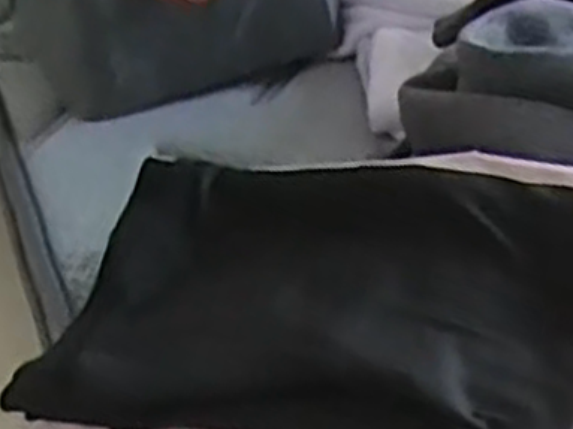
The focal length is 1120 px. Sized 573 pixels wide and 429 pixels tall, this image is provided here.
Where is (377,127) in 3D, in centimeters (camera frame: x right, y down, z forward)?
(7.8, -7.4, 95.2)

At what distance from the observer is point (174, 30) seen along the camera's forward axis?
1019 millimetres

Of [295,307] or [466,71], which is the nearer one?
[295,307]

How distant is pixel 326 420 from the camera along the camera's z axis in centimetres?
51.6

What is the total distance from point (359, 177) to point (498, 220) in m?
0.084

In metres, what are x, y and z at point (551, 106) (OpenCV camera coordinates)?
(0.162, -0.066, 0.681)

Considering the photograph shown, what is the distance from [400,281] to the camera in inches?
22.65

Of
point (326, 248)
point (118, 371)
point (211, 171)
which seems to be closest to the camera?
point (118, 371)

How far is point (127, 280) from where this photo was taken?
1.972 ft

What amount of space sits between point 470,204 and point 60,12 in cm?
52.1

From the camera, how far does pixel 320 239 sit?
0.607 meters

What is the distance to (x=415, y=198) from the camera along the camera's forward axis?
2.022ft

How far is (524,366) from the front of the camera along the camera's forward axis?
20.78 inches

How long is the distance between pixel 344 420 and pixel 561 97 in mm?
272

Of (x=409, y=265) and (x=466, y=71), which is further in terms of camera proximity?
(x=466, y=71)

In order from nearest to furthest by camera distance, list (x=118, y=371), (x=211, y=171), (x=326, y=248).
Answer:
1. (x=118, y=371)
2. (x=326, y=248)
3. (x=211, y=171)

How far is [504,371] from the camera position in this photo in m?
0.525

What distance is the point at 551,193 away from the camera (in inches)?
23.79

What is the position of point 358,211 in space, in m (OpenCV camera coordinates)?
(0.040, -0.002, 0.616)

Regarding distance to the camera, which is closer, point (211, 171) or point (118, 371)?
point (118, 371)

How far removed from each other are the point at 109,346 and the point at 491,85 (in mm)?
297

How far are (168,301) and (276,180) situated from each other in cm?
10.8

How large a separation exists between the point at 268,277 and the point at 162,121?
490 mm
